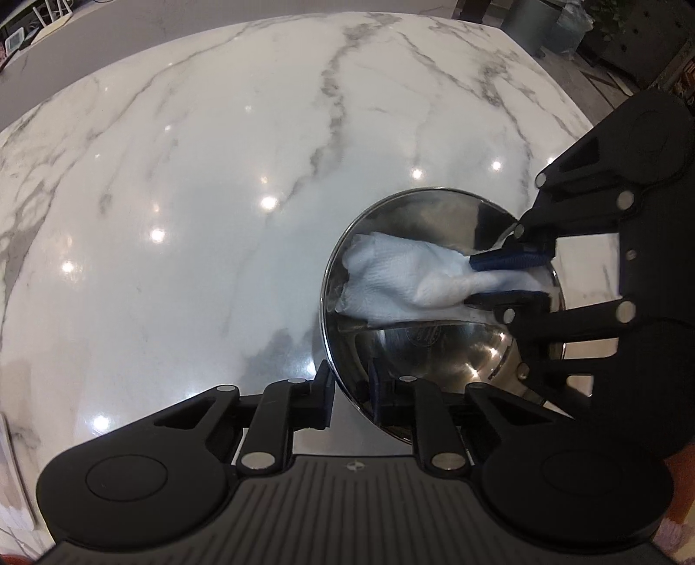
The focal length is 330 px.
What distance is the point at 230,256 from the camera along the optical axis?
200 mm

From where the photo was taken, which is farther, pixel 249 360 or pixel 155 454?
pixel 249 360

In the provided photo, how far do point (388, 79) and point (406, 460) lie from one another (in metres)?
0.34

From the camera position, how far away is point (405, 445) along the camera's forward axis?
0.581 ft

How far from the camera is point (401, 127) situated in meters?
0.26

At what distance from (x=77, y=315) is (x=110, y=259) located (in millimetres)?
49

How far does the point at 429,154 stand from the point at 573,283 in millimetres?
167

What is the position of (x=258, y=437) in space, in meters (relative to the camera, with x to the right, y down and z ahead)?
(-0.023, 0.035, 0.070)

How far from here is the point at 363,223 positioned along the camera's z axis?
17.1 centimetres

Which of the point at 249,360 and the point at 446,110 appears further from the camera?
the point at 446,110

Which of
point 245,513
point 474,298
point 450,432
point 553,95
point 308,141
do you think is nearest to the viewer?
point 245,513

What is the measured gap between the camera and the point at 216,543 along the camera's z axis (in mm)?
38

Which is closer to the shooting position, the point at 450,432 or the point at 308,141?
the point at 450,432

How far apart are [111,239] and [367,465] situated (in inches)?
9.24

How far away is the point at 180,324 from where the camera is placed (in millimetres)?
181

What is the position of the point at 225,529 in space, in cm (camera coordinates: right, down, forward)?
(-2.2, 4.1, 4.1)

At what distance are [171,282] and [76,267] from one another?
3.66 inches

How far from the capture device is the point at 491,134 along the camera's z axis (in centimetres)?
27.7

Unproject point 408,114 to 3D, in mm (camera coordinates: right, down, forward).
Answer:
(51, -163, 266)

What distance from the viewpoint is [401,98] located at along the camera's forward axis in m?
0.27

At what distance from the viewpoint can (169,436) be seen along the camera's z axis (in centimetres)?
6.4

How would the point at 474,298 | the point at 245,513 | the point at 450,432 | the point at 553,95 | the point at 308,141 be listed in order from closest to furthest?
the point at 245,513, the point at 450,432, the point at 474,298, the point at 308,141, the point at 553,95

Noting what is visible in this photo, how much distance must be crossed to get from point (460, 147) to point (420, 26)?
26.7cm
